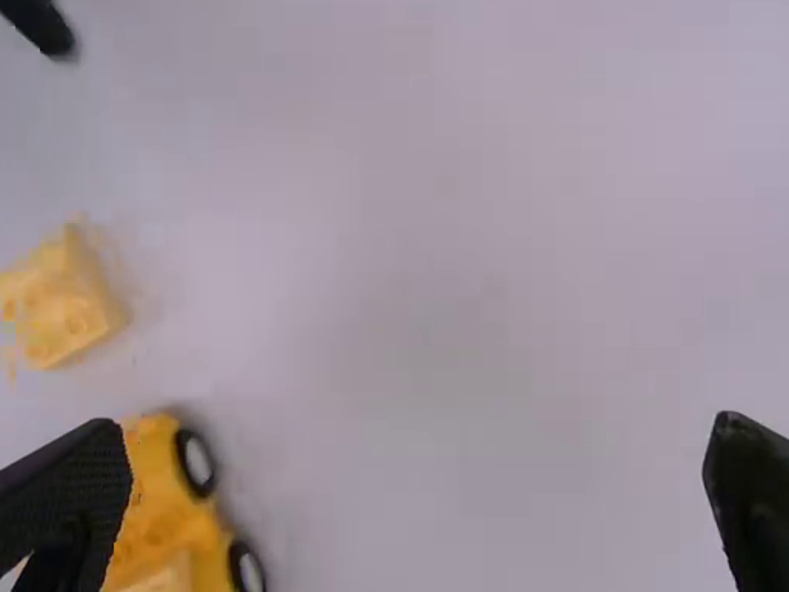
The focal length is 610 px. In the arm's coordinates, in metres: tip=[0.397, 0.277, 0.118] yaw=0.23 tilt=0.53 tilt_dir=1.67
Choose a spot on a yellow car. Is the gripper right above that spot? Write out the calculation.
Yellow car: at (174, 546)
Going straight down, the gripper lands at: (386, 343)
Offset right in the image ~ -0.075 m
Offset up in the image ~ -0.066 m
Image right, in the arm's axes = (cos(yaw), sin(yaw)) = (cos(0.23), sin(0.23)) = (0.974, 0.228)
Image up, in the arm's axes = (-sin(yaw), cos(yaw)) = (-0.228, 0.974)
Move = offset right * image right + offset up * image up = -0.075 * (0.974, 0.228) + (-0.066) * (-0.228, 0.974) = (-0.058, -0.081) m
New position = tip + move = (0.397, 0.277) + (-0.058, -0.081) = (0.339, 0.196) m
Length of the move = sqrt((-0.058)**2 + (-0.081)**2) = 0.100 m
Lined up (within 0.02 m)? 0.100 >= 0.02, so no
